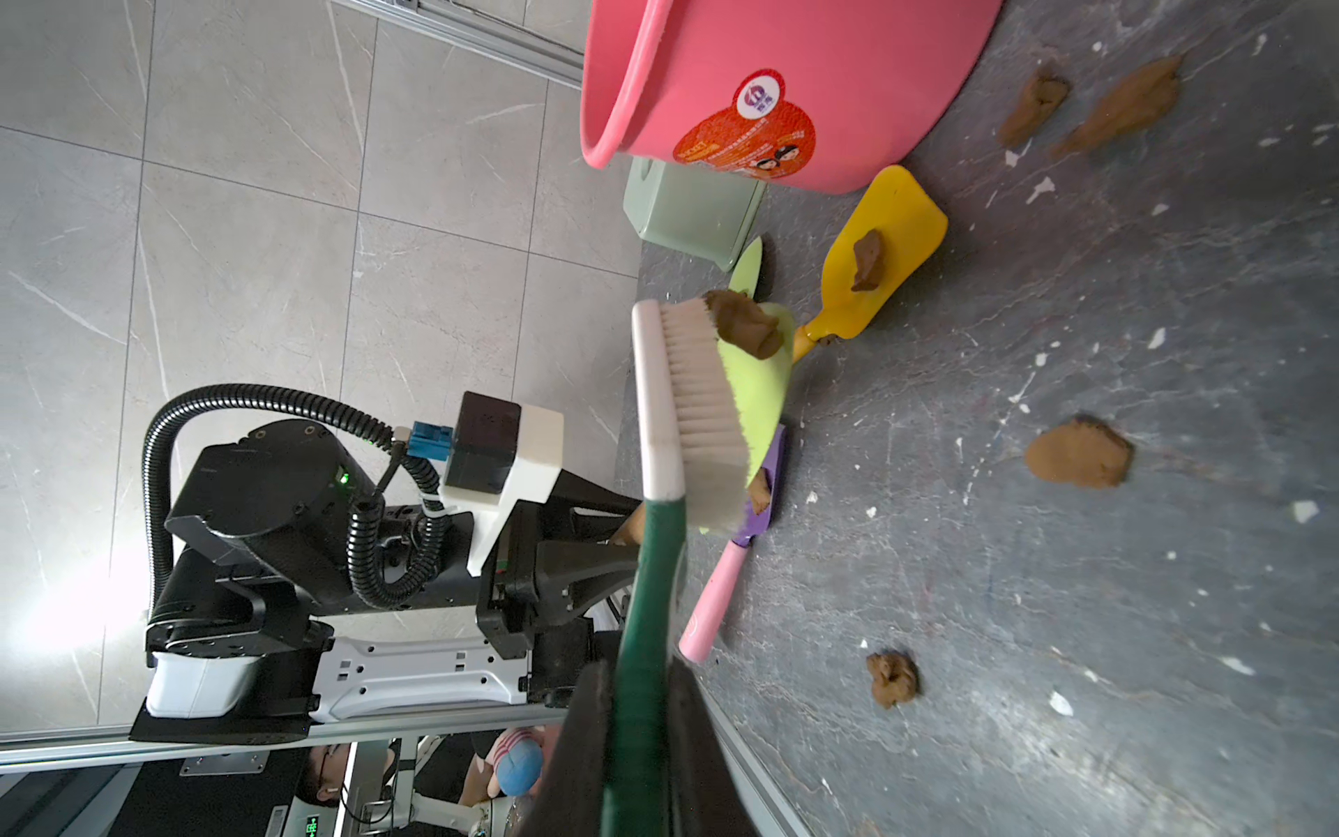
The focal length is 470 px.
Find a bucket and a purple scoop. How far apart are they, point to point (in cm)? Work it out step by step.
Bucket: pixel (783, 91), depth ≈ 23.4 cm
Purple scoop: pixel (764, 521), depth ≈ 37.0 cm
Offset across the image ≈ 22.9 cm
Depth offset = 37.0 - 23.4 = 13.6 cm
Total distance = sqrt(offset across the image^2 + depth offset^2) = sqrt(22.9^2 + 13.6^2) = 26.6 cm
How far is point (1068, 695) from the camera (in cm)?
18.4
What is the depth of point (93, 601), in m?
0.646
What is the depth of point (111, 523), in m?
0.646
